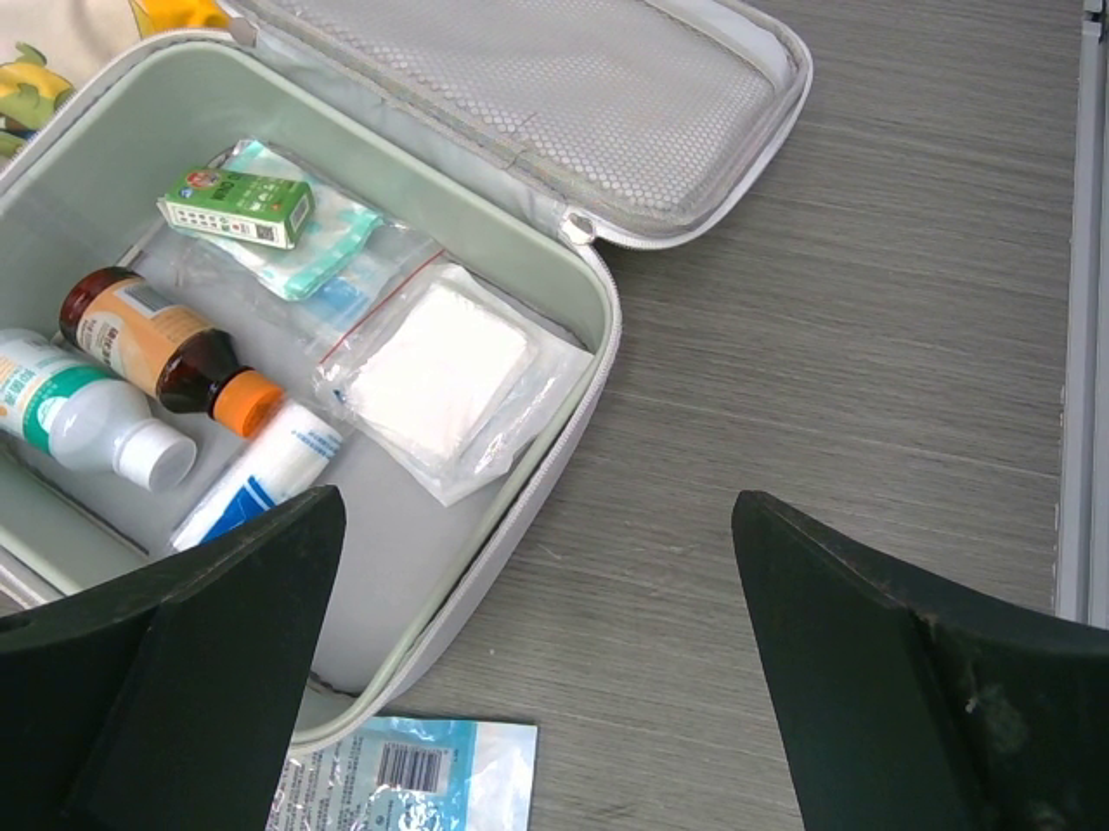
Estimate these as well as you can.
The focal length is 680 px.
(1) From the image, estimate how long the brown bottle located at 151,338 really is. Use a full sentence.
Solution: The estimated length of the brown bottle located at 151,338 is 10.4cm.
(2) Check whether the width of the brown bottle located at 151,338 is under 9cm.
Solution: yes
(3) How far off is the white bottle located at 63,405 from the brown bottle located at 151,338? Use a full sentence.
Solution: distance from the brown bottle located at 151,338 to the white bottle located at 63,405 is roughly 4.6cm
